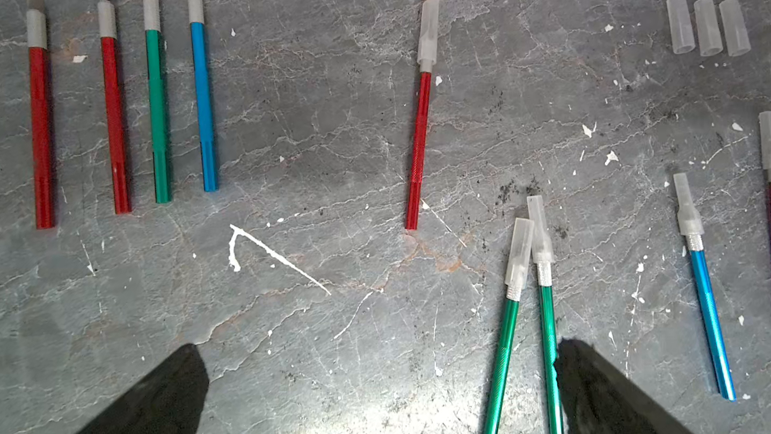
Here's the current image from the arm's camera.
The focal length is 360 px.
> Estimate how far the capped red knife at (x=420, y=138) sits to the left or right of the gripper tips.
right 0.9in
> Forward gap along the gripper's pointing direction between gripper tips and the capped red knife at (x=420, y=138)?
roughly 5.8in
